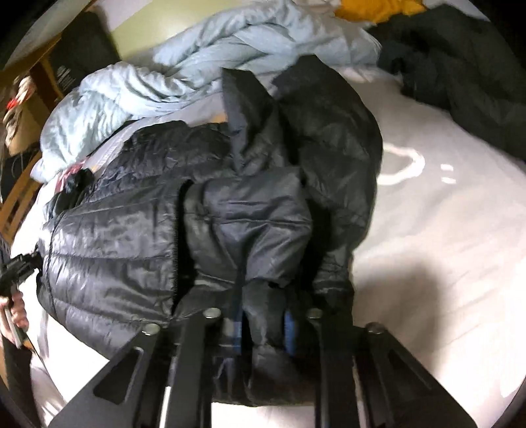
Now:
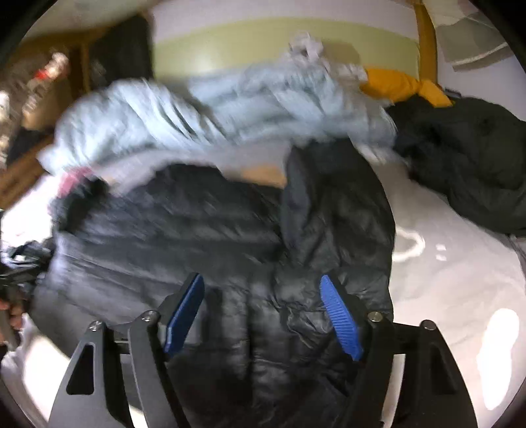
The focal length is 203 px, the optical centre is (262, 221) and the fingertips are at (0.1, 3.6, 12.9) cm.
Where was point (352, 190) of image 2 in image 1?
[318, 104]
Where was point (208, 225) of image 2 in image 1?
[167, 178]
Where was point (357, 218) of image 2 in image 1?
[328, 134]
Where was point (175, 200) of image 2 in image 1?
[140, 163]
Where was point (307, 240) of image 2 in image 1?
[249, 166]
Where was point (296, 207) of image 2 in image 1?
[236, 132]
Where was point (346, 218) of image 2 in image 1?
[315, 136]
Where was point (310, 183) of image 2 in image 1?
[245, 101]
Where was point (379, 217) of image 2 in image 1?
[354, 128]
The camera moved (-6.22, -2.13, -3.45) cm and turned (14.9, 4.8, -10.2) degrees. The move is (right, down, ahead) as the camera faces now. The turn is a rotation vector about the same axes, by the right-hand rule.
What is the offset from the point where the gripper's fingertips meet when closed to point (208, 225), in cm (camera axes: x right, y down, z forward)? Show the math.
Same point in image 1: (167, 178)
Lens distortion: too large to triangulate
Estimated depth ≈ 26.2 cm
Right of the camera = (x − centre x) × depth ÷ focal length = (208 − 262) × 26.2 ÷ 203 = -7.0 cm
Down from the camera = (y − centre y) × depth ÷ focal length = (225 − 221) × 26.2 ÷ 203 = 0.5 cm
From the fingertips = (right, down, depth) − fingertips = (-7.0, 0.5, 26.2) − (0.1, 3.6, 12.9) = (-7.1, -3.1, 13.3) cm
Is that point where the fingertips would close? no
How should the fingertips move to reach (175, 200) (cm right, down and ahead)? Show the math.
Same point in image 1: (140, 163)
Lens distortion: too large to triangulate
Estimated depth ≈ 31.5 cm
Right of the camera ≈ -14.6 cm
Down from the camera ≈ -3.6 cm
From the fingertips = (right, down, depth) − fingertips = (-14.6, -3.6, 31.5) − (0.1, 3.6, 12.9) = (-14.7, -7.2, 18.6) cm
Is that point where the fingertips would close? no
